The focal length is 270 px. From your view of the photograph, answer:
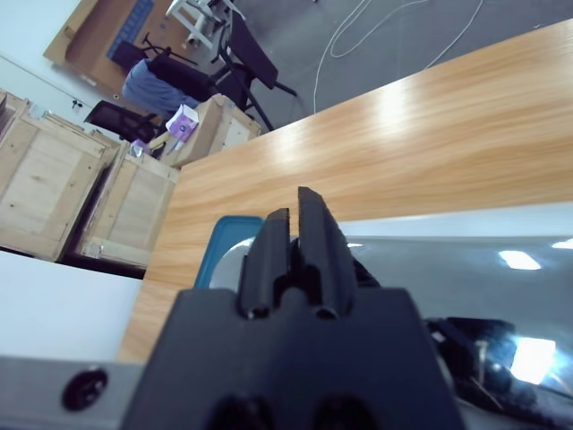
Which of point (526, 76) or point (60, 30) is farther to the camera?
point (60, 30)

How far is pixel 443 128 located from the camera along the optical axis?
34.5 cm

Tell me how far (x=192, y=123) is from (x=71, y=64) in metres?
3.586

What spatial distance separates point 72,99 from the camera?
350.2 cm

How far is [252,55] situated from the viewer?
4.863 feet

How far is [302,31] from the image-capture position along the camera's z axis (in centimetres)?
228.4

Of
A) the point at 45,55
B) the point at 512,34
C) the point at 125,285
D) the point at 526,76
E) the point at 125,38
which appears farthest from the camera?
the point at 125,38

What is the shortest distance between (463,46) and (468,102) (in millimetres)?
1288

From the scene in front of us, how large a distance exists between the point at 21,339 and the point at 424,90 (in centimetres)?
99.8

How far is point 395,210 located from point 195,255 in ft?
1.524

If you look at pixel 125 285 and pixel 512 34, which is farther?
pixel 512 34

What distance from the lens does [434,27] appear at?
139.0cm

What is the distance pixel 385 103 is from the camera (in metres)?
0.423

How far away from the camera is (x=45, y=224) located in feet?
2.514

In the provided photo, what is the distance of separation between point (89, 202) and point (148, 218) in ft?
0.615

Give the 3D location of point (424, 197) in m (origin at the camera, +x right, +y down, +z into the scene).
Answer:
(0.161, -0.037, 0.328)

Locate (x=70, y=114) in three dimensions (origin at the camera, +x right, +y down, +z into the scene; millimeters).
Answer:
(-3002, -1524, 3504)

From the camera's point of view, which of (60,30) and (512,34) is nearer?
(512,34)

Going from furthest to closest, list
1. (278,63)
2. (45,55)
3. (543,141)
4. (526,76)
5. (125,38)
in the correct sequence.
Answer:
(125,38), (45,55), (278,63), (526,76), (543,141)

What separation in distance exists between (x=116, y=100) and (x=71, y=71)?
1.964ft

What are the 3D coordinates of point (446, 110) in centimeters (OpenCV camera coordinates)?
(20.2, -15.5, 35.1)

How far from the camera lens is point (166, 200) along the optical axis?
41.76 inches

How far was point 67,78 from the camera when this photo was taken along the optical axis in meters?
3.419
